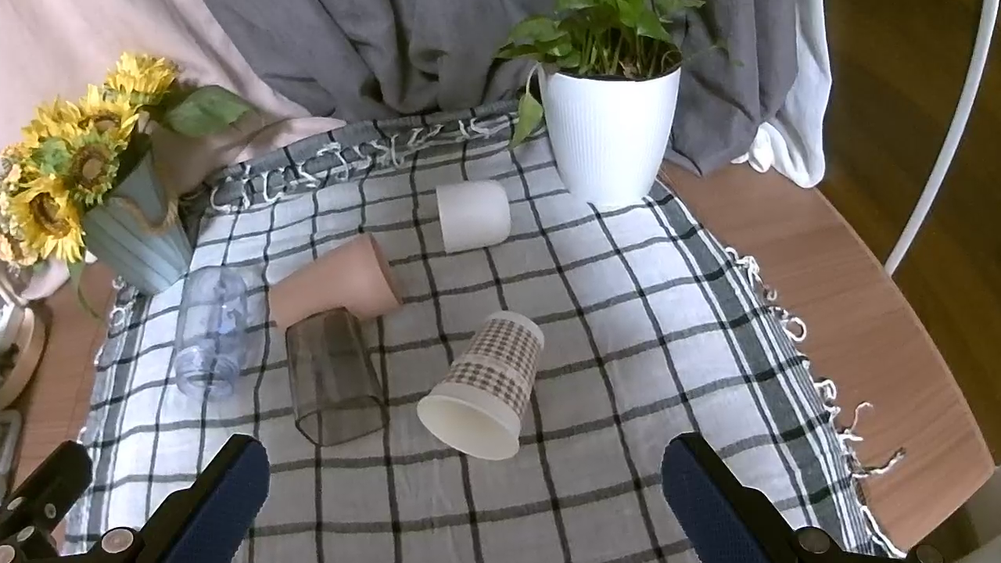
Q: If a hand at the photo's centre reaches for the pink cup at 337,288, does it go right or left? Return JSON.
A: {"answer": "left"}
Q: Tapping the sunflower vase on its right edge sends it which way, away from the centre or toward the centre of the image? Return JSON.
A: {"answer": "away from the centre"}
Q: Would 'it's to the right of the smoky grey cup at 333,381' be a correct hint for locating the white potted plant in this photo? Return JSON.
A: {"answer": "yes"}
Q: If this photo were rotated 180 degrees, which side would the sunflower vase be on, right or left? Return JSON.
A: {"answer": "right"}
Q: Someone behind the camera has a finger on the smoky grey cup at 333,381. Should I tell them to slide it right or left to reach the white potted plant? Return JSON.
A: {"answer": "right"}
